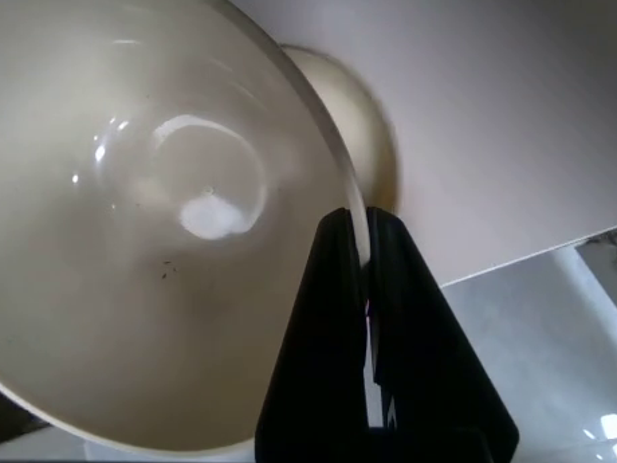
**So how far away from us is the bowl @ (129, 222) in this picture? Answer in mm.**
190 millimeters.

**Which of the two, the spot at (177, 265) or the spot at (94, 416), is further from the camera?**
The spot at (177, 265).

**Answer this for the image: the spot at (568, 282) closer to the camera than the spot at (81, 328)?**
No.

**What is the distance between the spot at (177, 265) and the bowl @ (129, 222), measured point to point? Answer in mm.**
27 millimeters.

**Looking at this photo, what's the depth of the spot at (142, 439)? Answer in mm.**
148 millimeters.

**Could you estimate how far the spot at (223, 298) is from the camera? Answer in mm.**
184 millimeters.

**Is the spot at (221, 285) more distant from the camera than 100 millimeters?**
Yes.

